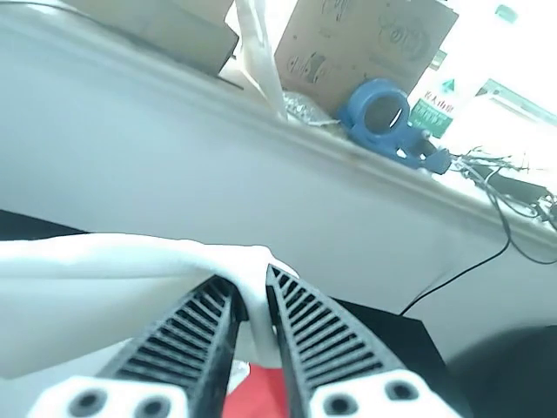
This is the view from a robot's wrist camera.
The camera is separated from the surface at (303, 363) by 9 cm.
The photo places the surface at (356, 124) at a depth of 47 cm.
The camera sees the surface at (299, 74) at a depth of 47 cm.
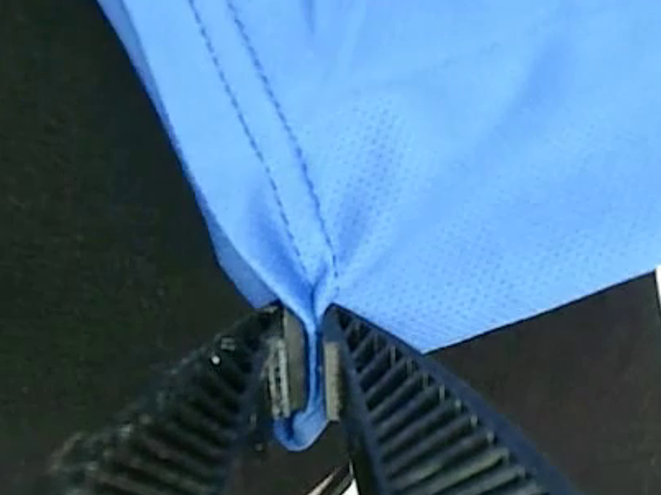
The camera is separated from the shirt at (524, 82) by 18 cm.
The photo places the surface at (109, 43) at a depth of 20 cm.
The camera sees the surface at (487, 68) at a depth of 18 cm.
